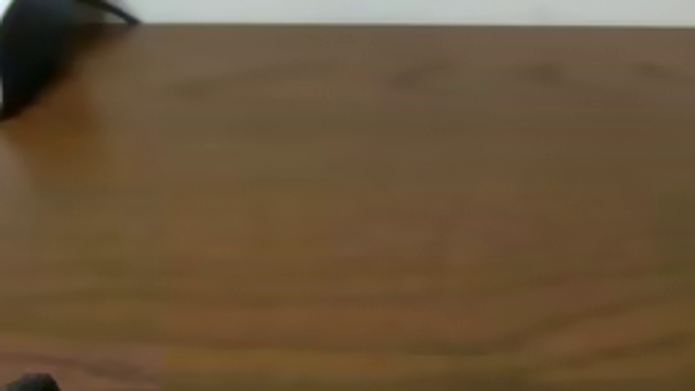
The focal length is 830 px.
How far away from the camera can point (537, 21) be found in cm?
58.7

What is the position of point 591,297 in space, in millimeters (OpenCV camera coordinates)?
(106, 45, 351)

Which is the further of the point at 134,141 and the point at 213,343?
the point at 134,141

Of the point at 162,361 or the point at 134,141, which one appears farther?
the point at 134,141

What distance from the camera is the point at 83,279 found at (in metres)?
0.38

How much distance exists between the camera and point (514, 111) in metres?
0.49

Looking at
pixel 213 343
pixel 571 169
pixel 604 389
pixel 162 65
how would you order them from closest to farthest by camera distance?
pixel 604 389 < pixel 213 343 < pixel 571 169 < pixel 162 65

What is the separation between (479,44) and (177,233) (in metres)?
0.26

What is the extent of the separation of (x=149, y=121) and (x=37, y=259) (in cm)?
12.6

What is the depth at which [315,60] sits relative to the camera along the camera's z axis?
21.98 inches

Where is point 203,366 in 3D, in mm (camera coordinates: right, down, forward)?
(-53, 65, 336)

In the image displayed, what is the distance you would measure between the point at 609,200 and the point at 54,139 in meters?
0.30

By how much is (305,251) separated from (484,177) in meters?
0.10

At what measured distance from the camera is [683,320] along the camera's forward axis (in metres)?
0.34

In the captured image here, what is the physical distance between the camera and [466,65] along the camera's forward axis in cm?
54.2

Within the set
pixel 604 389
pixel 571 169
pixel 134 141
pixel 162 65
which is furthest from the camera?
pixel 162 65

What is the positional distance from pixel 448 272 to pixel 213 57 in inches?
10.59

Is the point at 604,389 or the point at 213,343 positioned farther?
the point at 213,343

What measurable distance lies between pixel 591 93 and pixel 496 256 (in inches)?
6.97

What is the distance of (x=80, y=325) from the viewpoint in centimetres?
36.1

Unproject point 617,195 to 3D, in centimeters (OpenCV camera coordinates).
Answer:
(13.9, 0.0, 41.1)

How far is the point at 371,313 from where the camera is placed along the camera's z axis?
13.95 inches

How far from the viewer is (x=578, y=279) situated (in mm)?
361
